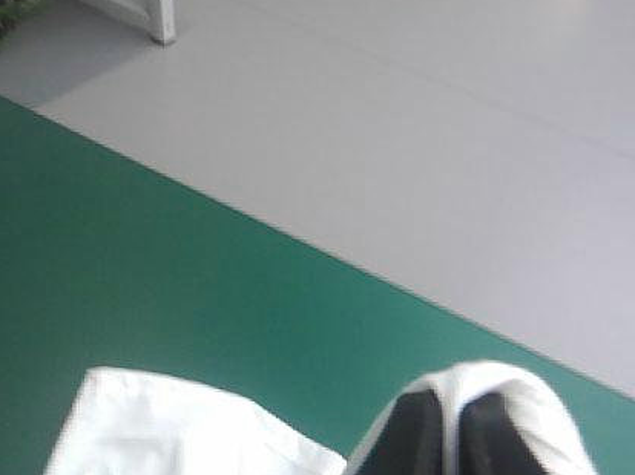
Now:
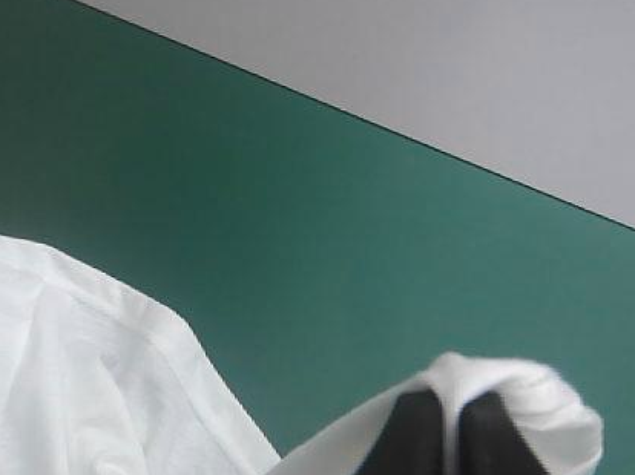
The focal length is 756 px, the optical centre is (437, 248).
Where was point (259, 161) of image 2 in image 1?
[404, 353]
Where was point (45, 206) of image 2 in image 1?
[249, 373]
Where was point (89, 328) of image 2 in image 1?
[280, 467]
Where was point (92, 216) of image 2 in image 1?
[282, 384]
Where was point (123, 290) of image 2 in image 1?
[305, 441]
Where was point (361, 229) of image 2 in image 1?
hidden
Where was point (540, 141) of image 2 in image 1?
[623, 357]
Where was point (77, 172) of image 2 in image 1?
[273, 350]
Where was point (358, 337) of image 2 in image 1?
out of view
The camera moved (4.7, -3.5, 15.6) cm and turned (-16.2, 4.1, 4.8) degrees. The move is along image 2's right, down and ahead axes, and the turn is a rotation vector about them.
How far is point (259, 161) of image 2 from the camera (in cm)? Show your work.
In image 1: (404, 353)
Lens distortion: small
Corrected for the turn = (404, 353) rotated by (16.2, -4.1, -4.8) degrees = (349, 143)
Disparity in x = 349 - 259 = 90 px
Pixels from centre = 349 - 437 = -88 px
Depth = (focal length * move right - pixels from centre * move ahead) / disparity = (756 * 4.7 - (-88) * 15.6) / 90 = (3553.2 - (-1372.8)) / 90 = 4926 / 90 = 54.7 cm
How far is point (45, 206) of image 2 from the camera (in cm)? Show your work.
In image 1: (249, 373)
Lens distortion: small
Corrected for the turn = (249, 373) rotated by (16.2, -4.1, -4.8) degrees = (195, 176)
Disparity in x = 195 - 45 = 150 px
Pixels from centre = 195 - 437 = -242 px
Depth = (focal length * move right - pixels from centre * move ahead) / disparity = (756 * 4.7 - (-242) * 15.6) / 150 = (3553.2 - (-3775.2)) / 150 = 7328.4 / 150 = 48.9 cm
